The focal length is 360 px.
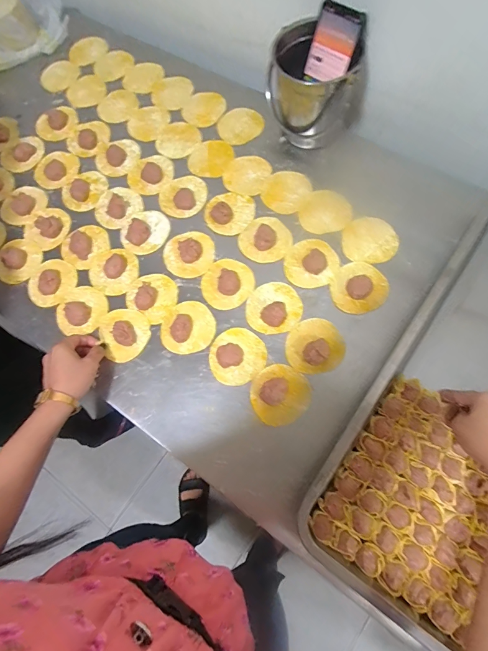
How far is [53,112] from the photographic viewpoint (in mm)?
701

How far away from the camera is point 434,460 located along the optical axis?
1.402 feet

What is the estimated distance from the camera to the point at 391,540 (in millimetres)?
405

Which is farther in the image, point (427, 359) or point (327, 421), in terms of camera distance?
point (427, 359)

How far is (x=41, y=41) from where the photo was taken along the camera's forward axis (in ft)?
2.457

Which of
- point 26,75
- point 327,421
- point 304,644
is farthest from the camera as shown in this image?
point 304,644

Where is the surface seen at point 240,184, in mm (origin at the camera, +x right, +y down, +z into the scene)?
(-5, -240, 616)

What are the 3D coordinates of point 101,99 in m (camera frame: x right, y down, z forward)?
(-0.278, -0.440, 0.705)

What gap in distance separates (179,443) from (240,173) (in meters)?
0.452

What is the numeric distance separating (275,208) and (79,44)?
57.2cm

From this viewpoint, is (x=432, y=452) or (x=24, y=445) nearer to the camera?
(x=24, y=445)

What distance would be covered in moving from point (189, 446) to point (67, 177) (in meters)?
0.526

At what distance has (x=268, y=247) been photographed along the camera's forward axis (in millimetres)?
566

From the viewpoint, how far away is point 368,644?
1.014 metres

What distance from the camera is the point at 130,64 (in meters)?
0.714

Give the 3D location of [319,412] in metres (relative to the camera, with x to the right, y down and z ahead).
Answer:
(0.102, 0.119, 0.487)

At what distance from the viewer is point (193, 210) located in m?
0.612

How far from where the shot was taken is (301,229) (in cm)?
58.2

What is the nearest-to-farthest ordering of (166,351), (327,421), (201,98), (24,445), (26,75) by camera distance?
1. (24,445)
2. (327,421)
3. (166,351)
4. (201,98)
5. (26,75)

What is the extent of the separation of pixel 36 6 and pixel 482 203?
0.925 m

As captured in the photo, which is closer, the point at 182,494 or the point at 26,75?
the point at 26,75

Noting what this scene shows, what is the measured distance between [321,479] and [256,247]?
0.345 metres

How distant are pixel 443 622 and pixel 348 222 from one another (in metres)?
0.515
